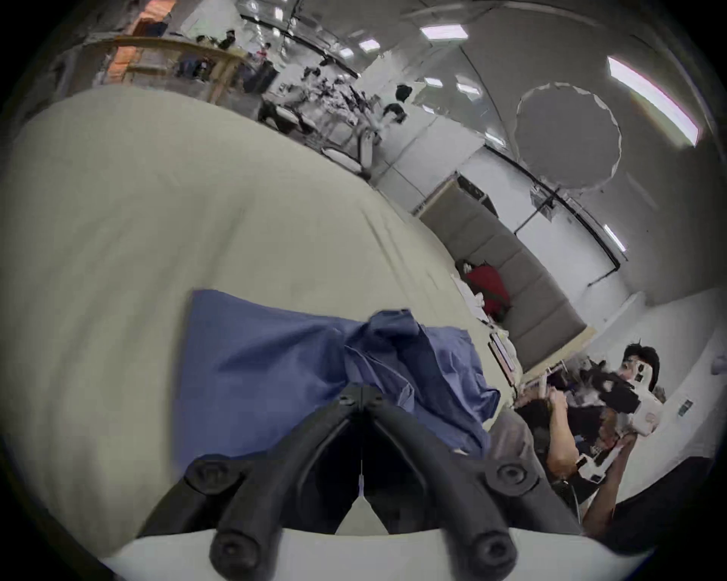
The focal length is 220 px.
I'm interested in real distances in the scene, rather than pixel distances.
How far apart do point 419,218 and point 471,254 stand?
1.568ft

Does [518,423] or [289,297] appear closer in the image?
[289,297]

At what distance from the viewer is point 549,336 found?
2.223 ft

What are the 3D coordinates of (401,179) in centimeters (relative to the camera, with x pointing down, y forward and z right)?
(-170.5, 296.6, 57.9)

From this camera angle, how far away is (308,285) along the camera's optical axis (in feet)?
0.792

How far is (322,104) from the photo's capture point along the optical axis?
329.9 cm

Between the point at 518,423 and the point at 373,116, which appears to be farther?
the point at 373,116

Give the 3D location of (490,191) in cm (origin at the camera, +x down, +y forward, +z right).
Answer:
(-329.9, 583.4, 416.9)

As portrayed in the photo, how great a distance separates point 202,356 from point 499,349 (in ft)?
2.578

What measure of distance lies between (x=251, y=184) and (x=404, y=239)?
501mm

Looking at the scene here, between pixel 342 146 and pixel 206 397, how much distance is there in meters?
4.903

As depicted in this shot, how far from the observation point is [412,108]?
9.424 feet

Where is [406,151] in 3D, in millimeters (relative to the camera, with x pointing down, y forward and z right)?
(-2227, 2908, 681)

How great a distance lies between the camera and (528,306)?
0.774m

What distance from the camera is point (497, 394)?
244 mm

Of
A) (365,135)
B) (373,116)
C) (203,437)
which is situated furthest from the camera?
(365,135)

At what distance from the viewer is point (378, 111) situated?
75.15 inches

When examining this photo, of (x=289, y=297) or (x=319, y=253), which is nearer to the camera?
(x=289, y=297)

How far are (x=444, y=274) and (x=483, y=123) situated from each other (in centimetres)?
922.8

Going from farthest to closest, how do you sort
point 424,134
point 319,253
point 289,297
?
point 424,134 → point 319,253 → point 289,297

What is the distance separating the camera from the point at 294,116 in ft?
8.480

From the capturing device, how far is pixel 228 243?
0.646ft

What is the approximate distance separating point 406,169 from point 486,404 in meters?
3.385
